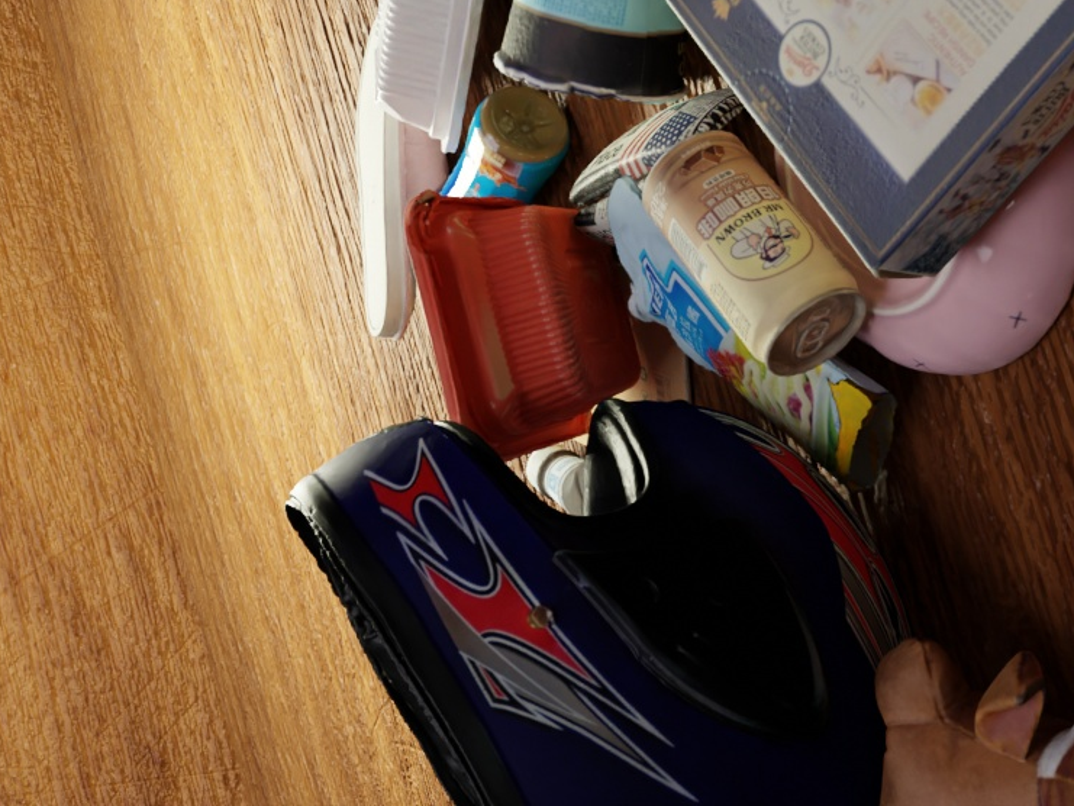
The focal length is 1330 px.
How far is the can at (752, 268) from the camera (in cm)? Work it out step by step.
Edges: (669, 149), (833, 356)
Actual span ≈ 12.4 cm
Span in pixels = √((833 - 669)² + (356 - 149)²) = 264 px
Distance from the camera = focal length × actual span / span in pixels = 1330 × 12.4 / 264 = 62.5 cm
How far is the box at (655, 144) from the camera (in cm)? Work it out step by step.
Edges: (580, 225), (726, 89)
Actual span ≈ 11.4 cm
Span in pixels = √((726 - 580)² + (225 - 89)²) = 200 px
Distance from the camera = focal length × actual span / span in pixels = 1330 × 11.4 / 200 = 75.8 cm
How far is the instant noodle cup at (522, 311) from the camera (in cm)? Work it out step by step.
Edges: (509, 200), (509, 460)
Actual span ≈ 16.0 cm
Span in pixels = 460 - 200 = 260 px
Distance from the camera = focal length × actual span / span in pixels = 1330 × 16.0 / 260 = 81.8 cm
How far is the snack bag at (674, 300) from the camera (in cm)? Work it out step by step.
Edges: (595, 207), (890, 450)
Actual span ≈ 20.1 cm
Span in pixels = √((890 - 595)² + (450 - 207)²) = 382 px
Distance from the camera = focal length × actual span / span in pixels = 1330 × 20.1 / 382 = 70.0 cm
